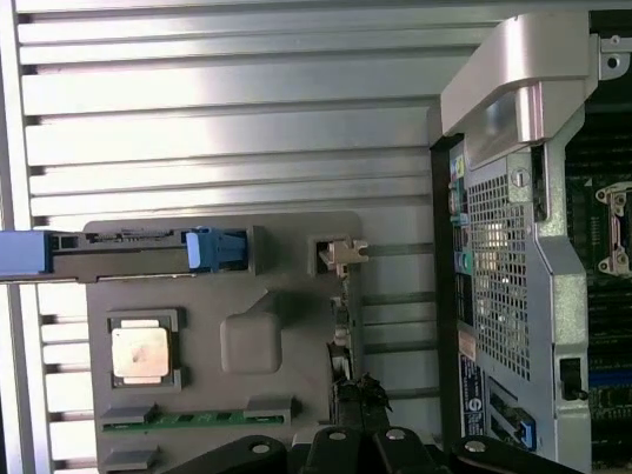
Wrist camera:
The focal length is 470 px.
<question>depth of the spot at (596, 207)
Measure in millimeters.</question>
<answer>approximately 351 mm</answer>
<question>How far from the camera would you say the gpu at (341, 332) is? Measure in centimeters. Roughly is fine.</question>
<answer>approximately 30 cm</answer>
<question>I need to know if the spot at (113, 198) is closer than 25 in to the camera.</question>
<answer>yes</answer>
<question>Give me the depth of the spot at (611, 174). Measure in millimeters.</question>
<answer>approximately 350 mm</answer>
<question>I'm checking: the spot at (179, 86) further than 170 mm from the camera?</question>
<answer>yes</answer>
